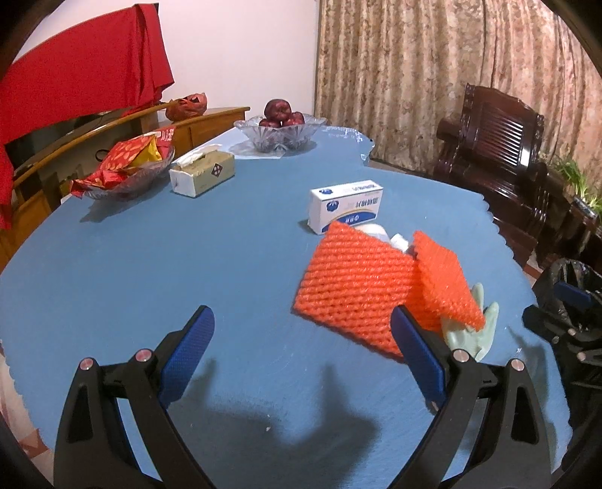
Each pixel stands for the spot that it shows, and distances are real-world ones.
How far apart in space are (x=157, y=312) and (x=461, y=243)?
421 millimetres

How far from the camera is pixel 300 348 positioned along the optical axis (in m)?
0.185

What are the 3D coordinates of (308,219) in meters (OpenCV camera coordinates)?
(0.007, -0.040, 0.340)

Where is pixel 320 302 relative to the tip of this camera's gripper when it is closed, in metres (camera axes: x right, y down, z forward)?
(0.016, 0.014, 0.071)

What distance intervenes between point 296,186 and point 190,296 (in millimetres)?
285

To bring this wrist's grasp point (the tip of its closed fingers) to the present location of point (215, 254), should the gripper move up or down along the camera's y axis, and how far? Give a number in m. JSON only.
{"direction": "up", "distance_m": 0.025}

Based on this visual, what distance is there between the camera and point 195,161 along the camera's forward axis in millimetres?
398

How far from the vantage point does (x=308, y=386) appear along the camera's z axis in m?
0.159

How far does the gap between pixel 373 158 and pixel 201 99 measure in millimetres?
1706

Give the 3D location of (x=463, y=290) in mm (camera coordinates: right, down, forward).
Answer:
(150, 41, 177)

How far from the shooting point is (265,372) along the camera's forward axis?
0.549 feet

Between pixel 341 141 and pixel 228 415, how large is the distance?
0.796 m

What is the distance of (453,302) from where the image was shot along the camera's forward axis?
0.151 metres

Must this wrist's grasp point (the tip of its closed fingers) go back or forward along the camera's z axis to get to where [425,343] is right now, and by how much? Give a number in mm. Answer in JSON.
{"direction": "back", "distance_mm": 54}

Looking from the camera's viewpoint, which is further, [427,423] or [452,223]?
[452,223]

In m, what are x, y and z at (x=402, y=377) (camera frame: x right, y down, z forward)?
(0.084, 0.110, 0.159)

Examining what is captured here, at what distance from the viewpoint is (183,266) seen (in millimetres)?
261

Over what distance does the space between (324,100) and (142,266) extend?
2510mm

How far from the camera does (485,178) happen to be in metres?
1.021

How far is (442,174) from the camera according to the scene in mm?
1091

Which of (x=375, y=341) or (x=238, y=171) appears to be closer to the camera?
(x=375, y=341)

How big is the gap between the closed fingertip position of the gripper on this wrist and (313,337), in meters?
0.080

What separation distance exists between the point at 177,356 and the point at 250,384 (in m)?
0.112

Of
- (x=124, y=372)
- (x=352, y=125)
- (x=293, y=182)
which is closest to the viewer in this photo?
(x=124, y=372)

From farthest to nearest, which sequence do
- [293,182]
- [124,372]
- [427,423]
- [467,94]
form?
[467,94] → [293,182] → [427,423] → [124,372]

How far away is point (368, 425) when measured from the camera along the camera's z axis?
0.426 feet

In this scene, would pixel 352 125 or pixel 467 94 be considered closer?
pixel 467 94
